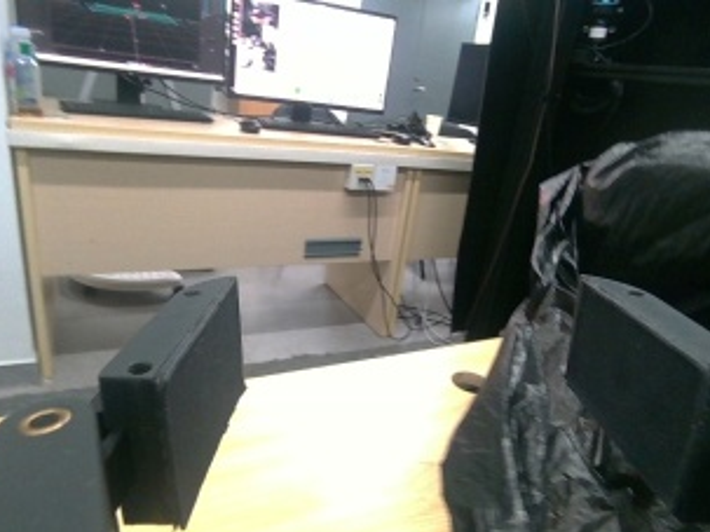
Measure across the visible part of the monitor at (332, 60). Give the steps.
Physical size ≈ 61.0 cm
Edge pixels: (233, 57), (390, 63)
Apparent size = √((390 - 233)² + (63 - 57)²) = 157 px
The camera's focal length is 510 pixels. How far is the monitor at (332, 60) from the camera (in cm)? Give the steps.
Distance = focal length · physical size / apparent size = 510 · 61.0 / 157 = 198.2 cm
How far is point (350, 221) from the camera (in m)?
1.762
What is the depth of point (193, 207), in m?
1.507
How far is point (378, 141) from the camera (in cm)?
184.7
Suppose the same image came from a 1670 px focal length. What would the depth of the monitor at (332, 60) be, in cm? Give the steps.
Distance = focal length · physical size / apparent size = 1670 · 61.0 / 157 = 648.9 cm
